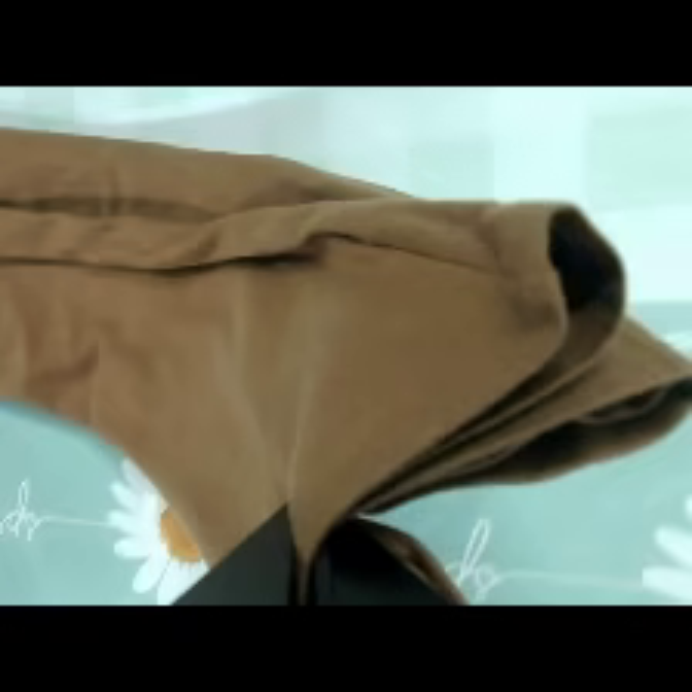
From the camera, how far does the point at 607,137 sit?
300mm

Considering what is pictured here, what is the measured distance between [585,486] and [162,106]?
297mm

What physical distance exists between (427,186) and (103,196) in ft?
0.570

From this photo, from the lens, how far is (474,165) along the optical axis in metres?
0.325

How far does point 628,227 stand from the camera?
0.994ft

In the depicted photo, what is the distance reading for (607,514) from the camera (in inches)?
13.07

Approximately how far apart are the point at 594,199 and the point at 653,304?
0.170 feet

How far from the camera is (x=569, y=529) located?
0.340m

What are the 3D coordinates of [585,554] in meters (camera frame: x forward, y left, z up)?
(0.339, -0.136, -0.081)

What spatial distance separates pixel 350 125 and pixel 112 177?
131mm

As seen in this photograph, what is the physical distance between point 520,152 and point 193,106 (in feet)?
0.578

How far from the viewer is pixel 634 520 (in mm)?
327

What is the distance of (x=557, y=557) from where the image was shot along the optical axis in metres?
0.345

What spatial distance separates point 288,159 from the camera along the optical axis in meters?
0.354

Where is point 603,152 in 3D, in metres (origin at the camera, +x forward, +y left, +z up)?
(0.301, -0.129, 0.098)

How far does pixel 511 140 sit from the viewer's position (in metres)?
0.316

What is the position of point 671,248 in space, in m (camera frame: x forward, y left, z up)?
(0.297, -0.155, 0.057)

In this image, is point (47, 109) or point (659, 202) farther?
point (47, 109)

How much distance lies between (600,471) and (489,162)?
152 mm
